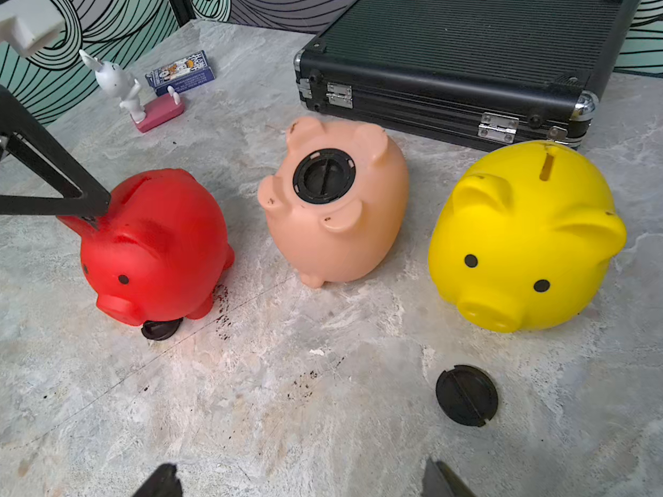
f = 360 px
Q: Which side should I shove the loose plug from, left or right, so it slides out of the frame across the more distant side edge?
[A] left
[B] right
A: [B] right
Q: Nudging the yellow pig sideways with fingers on its left side in the camera's view: toward the gripper or away from the gripper?
[A] away from the gripper
[B] toward the gripper
A: [A] away from the gripper
Q: Suppose a robot must pull the loose plug, not push it, so it ends up further off-centre in the image. Which side of the loose plug should the gripper hold, left or right?
[A] right
[B] left
A: [A] right
Q: Sweeping upward from the bottom border of the picture, would the yellow pig be reached after the loose plug?
[A] no
[B] yes
A: [B] yes
